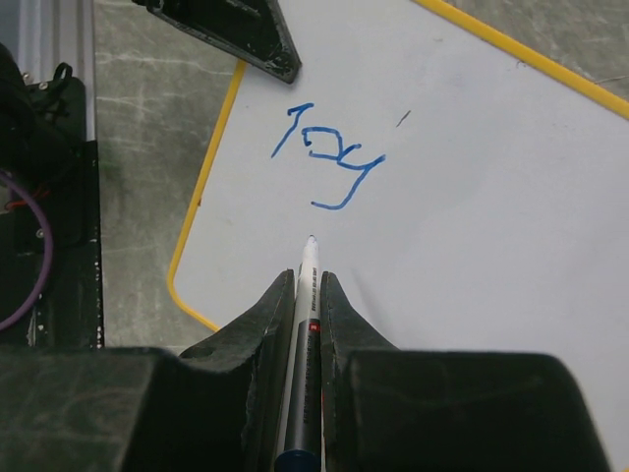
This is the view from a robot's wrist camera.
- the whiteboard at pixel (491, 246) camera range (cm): 22.2
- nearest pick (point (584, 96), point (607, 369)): point (584, 96)
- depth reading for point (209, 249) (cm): 29.5
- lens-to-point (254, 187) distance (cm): 26.5
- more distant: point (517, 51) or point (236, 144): point (236, 144)
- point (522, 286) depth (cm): 22.4
